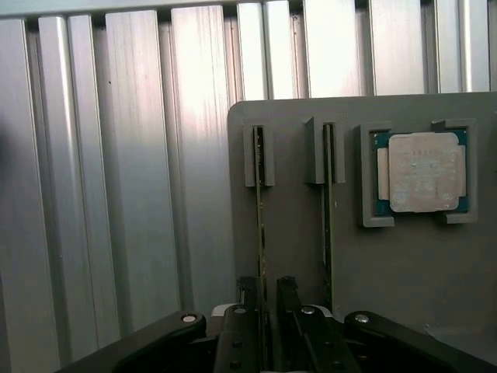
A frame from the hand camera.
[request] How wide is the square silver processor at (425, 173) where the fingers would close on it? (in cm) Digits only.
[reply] 4.3
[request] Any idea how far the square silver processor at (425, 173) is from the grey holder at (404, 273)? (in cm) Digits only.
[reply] 6.1
